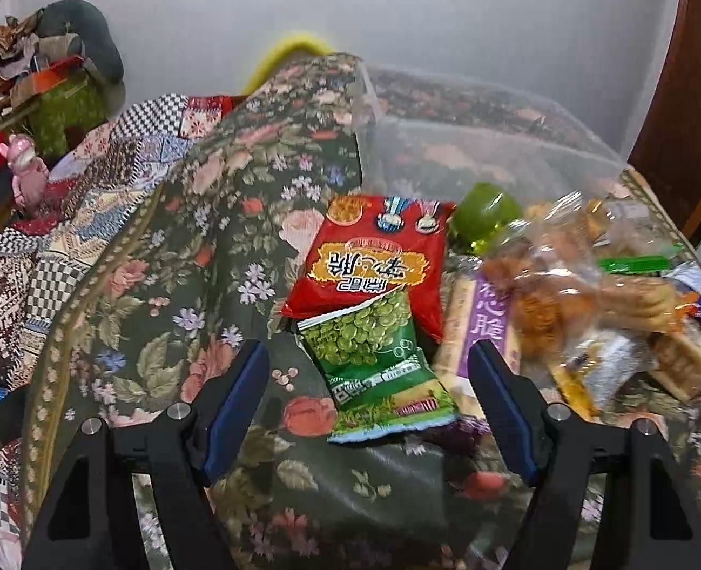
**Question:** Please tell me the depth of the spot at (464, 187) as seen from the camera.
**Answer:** 24.2 cm

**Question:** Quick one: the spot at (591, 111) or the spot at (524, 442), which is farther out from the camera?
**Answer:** The spot at (591, 111)

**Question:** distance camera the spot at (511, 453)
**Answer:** 6.7 cm

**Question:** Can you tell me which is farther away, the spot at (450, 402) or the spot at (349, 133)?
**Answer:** The spot at (349, 133)

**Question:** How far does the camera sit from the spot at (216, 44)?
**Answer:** 105.7 cm

